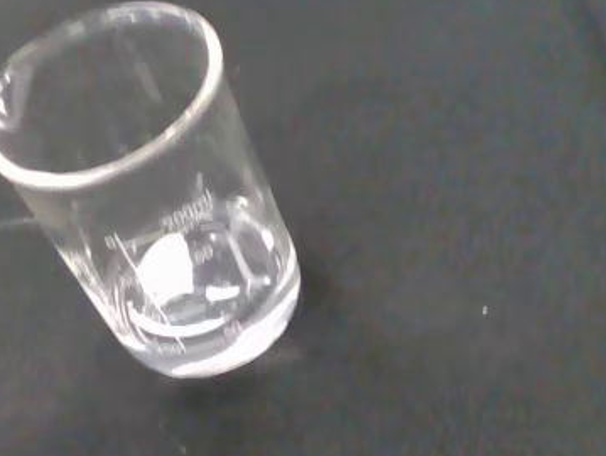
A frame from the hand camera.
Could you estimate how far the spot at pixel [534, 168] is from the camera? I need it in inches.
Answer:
Approx. 13.4 in.
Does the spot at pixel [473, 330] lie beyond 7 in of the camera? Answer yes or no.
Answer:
Yes.
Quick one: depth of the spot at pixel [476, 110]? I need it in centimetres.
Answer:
Approx. 36.3 cm.
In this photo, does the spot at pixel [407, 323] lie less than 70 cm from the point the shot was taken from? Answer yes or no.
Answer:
Yes.
